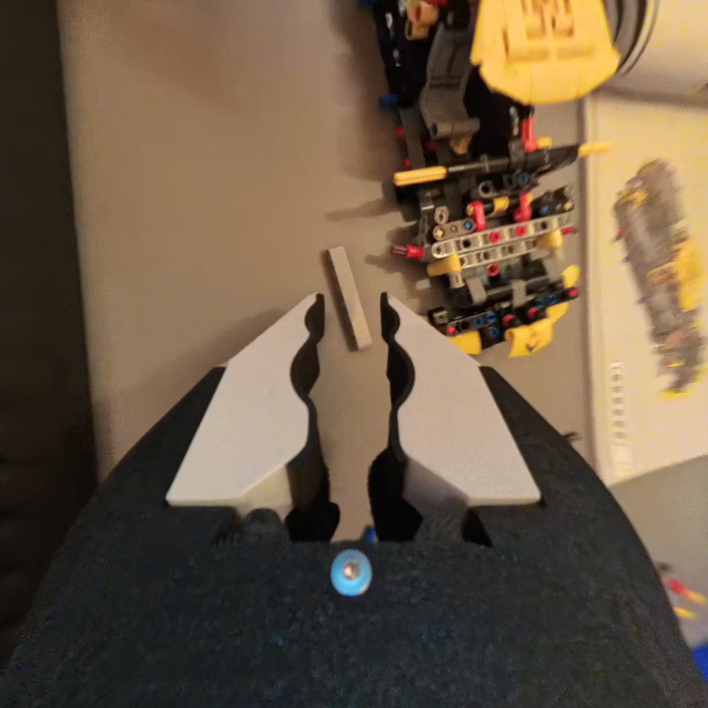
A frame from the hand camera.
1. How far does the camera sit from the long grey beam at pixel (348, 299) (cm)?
18
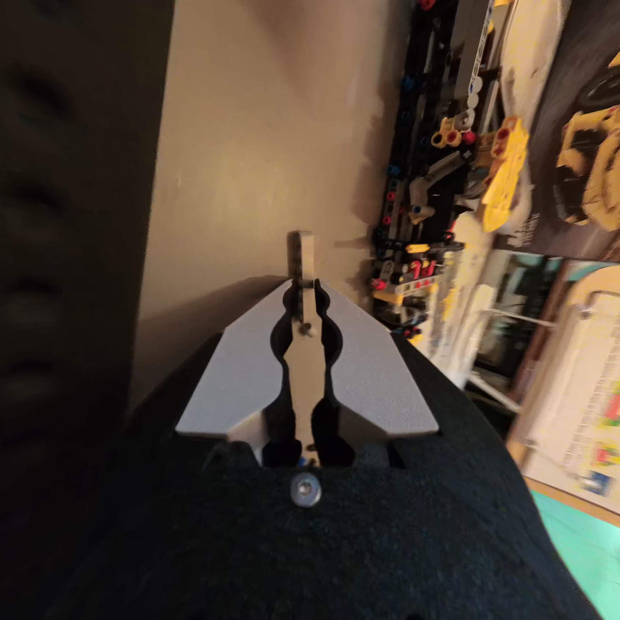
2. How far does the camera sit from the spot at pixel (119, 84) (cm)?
7
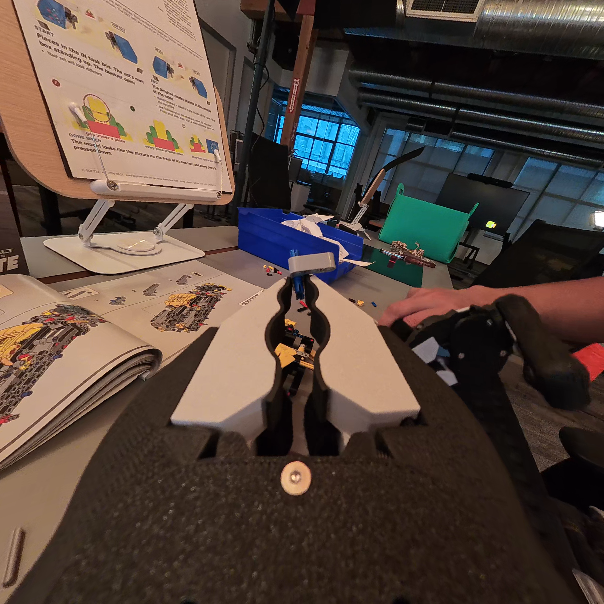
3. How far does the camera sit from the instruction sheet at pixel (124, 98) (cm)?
35
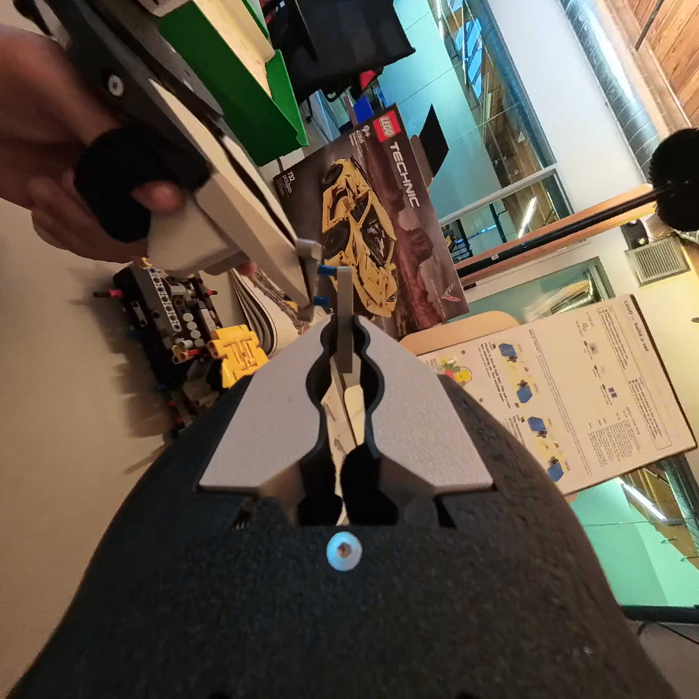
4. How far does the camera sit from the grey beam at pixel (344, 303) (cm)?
14
